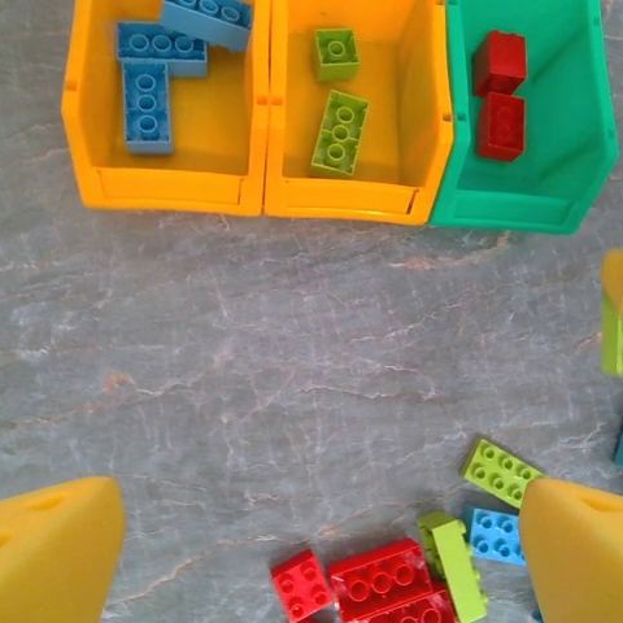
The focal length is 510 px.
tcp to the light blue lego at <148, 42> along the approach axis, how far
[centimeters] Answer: about 35.7 cm
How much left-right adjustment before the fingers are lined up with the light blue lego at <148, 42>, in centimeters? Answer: left: 13.0 cm
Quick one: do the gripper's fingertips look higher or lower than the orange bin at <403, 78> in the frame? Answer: lower
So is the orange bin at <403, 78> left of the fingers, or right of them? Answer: right
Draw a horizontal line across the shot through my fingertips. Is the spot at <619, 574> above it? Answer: no
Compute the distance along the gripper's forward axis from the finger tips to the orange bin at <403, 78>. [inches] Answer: about 14.8 in
